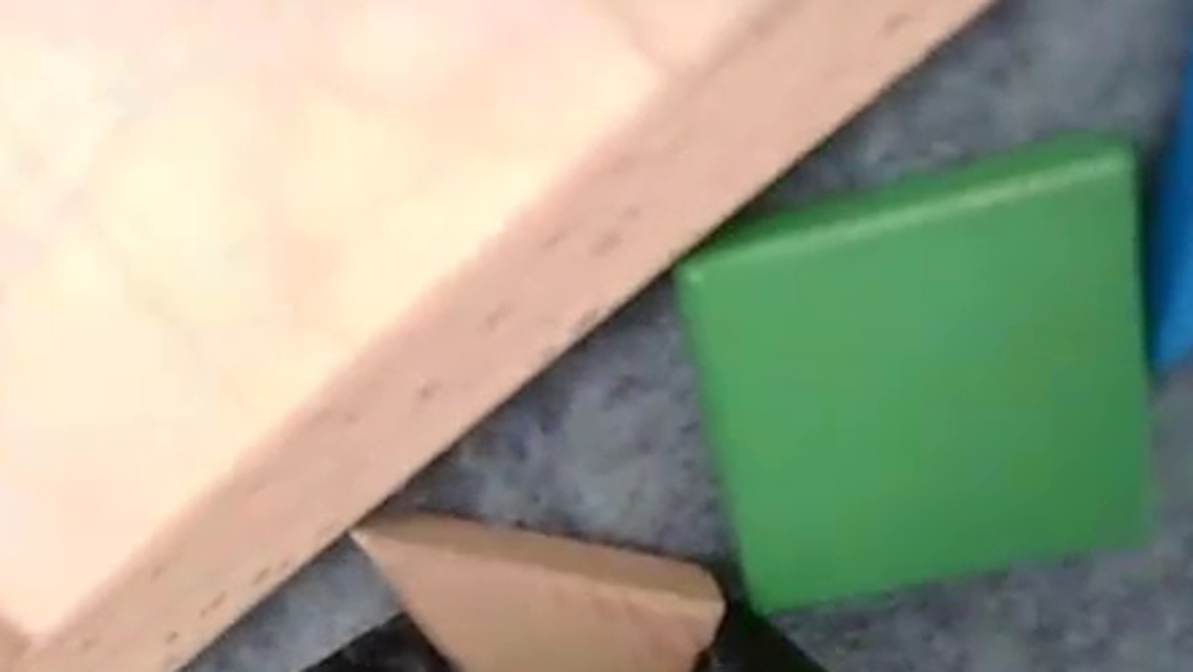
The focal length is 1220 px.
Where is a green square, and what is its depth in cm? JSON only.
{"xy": [920, 350], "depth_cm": 10.0}
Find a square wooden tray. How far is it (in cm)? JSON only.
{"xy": [270, 157], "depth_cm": 9.9}
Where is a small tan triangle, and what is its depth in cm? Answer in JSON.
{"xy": [573, 638], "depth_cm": 11.4}
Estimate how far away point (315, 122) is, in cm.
9.8
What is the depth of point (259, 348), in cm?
10.7
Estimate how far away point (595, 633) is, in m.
0.11
